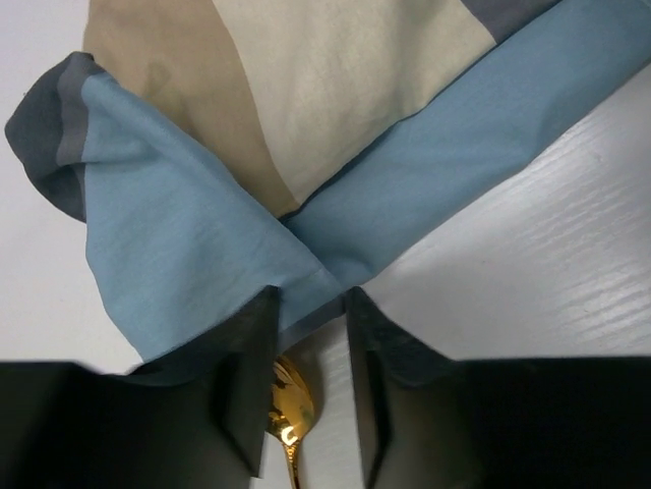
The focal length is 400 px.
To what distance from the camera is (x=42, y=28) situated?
0.877 feet

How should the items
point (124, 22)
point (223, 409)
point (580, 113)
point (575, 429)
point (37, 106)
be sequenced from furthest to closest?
point (124, 22), point (580, 113), point (37, 106), point (223, 409), point (575, 429)

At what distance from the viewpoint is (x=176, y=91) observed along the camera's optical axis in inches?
7.12

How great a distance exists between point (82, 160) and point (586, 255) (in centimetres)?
20.6

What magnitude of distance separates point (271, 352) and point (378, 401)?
70 millimetres

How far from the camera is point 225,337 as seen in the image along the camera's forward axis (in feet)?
0.311

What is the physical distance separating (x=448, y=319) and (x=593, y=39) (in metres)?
0.128

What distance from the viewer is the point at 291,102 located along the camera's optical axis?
0.533ft

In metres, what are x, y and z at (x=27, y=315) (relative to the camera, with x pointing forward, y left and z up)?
(0.283, 0.216, -0.047)

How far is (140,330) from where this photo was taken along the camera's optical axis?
0.154 metres

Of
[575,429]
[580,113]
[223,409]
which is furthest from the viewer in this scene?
[580,113]

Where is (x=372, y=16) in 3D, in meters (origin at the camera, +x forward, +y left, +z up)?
(0.154, -0.017, 0.091)

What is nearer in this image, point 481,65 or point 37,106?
point 37,106

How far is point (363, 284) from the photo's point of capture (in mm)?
200

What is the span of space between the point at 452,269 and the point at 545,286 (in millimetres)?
40

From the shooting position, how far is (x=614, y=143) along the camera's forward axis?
161 millimetres

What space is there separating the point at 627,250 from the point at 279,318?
143mm

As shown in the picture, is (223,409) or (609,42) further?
(609,42)

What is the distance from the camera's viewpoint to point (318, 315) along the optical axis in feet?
0.482

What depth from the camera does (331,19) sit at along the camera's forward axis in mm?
155

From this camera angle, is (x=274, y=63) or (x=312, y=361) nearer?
(x=274, y=63)

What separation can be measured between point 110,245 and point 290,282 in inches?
2.92

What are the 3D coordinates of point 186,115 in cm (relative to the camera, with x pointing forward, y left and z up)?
(18.1, 6.5, 6.2)
